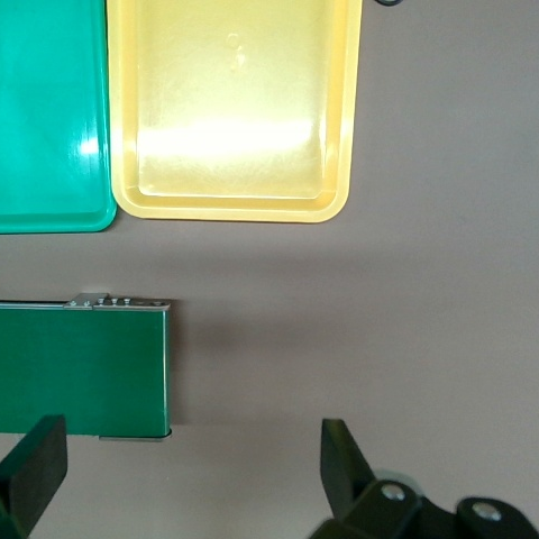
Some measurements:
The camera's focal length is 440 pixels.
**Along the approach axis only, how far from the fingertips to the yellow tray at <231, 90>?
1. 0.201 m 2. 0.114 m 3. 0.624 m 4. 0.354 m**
4

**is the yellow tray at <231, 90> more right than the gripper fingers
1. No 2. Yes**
2

